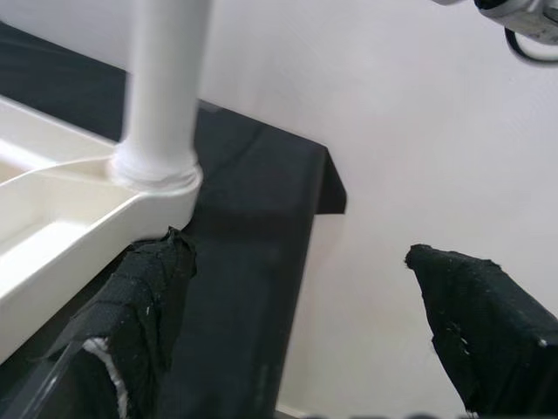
Compare the depth of the spot at (432, 280) and the spot at (104, 171). Which is farther? Tell me briefly.
=> The more distant is the spot at (104, 171).
Find how much deeper the spot at (30, 184) is than the spot at (528, 402) in this image. Tell me briefly.
=> 6.6in more distance.
Depth reading at the spot at (459, 350)? Tell me briefly.
=> It's about 3.1in away.
What's the camera depth reading for the spot at (357, 222)? Tell me briefly.
=> It's roughly 22.4in from the lens.
